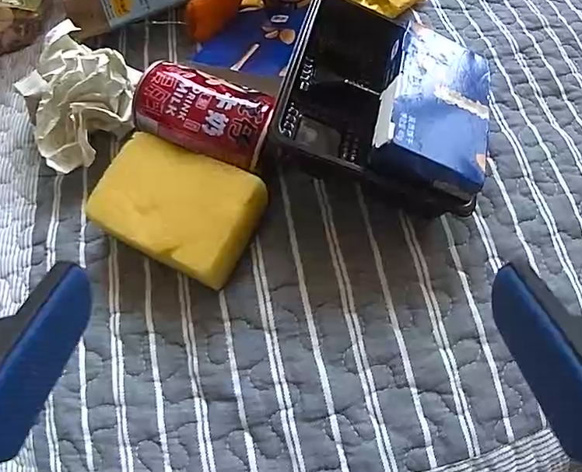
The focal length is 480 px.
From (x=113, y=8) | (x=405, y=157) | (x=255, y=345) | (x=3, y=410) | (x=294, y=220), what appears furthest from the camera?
(x=113, y=8)

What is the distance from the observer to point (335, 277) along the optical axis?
25.7 cm

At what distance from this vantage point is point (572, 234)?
0.826 ft

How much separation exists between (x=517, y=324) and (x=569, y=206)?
195 millimetres

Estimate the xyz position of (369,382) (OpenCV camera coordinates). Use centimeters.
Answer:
(3.9, 7.6, 23.3)

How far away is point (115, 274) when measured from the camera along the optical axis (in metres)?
0.266

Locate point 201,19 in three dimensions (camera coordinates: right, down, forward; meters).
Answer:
(-0.067, -0.157, 0.320)

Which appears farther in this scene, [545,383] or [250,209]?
[250,209]

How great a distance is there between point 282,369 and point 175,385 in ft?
0.186

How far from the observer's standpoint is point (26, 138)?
30.9 cm

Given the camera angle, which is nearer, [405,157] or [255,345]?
[405,157]

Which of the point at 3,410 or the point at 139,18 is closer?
the point at 3,410

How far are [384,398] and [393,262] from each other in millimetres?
74

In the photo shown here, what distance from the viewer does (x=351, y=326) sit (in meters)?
0.247

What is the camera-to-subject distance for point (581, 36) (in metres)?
0.313

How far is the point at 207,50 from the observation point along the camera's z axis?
0.315m

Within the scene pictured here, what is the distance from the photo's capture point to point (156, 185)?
0.820 feet

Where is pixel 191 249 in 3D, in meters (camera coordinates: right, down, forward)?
(-0.049, 0.008, 0.235)

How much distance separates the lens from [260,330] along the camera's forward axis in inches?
9.71

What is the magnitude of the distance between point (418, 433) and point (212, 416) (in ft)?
0.332

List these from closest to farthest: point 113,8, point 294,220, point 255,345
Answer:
1. point 255,345
2. point 294,220
3. point 113,8

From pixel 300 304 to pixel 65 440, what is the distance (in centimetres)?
15.1

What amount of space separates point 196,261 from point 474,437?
0.166m
